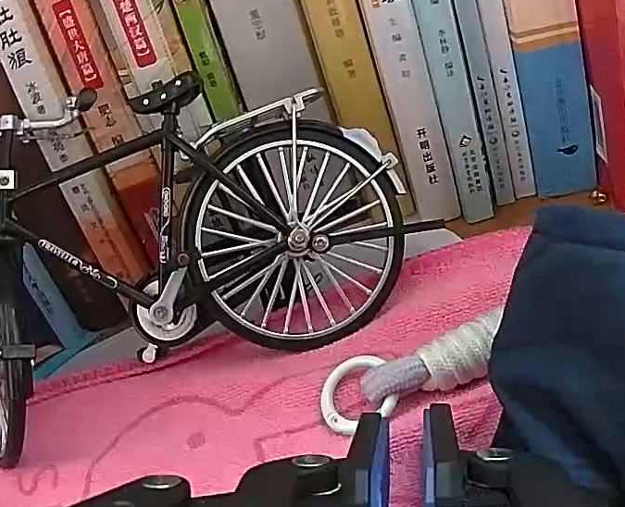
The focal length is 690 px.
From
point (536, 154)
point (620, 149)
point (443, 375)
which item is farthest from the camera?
point (536, 154)

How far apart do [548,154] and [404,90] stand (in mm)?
55

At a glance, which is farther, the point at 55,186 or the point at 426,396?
the point at 55,186

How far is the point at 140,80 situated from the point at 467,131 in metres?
0.11

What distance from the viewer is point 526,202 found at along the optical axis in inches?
9.32

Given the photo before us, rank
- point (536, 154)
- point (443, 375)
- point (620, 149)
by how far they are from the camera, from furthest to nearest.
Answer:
point (536, 154) → point (620, 149) → point (443, 375)

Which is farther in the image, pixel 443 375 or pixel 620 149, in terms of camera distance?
pixel 620 149

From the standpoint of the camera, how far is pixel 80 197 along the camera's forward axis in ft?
0.72

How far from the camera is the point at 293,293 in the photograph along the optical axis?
0.20 metres

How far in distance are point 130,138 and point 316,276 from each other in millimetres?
73

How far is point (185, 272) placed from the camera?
0.19 m

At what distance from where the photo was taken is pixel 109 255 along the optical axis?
0.771 ft

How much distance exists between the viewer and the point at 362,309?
201mm

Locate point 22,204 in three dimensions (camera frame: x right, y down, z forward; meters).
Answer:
(-0.092, -0.016, 0.207)

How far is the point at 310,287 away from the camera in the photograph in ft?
0.67

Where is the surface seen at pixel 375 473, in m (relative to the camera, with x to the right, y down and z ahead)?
(0.010, 0.037, 0.112)

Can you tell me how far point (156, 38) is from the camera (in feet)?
0.67

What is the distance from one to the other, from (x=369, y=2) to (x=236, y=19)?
1.68 inches

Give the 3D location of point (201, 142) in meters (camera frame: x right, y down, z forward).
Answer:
(-0.033, -0.033, 0.204)

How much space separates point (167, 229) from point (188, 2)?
7.0 centimetres

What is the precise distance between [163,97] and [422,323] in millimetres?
102

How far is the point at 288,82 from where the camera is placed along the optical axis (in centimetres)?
22.2

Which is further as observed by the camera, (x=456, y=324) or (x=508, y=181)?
(x=508, y=181)
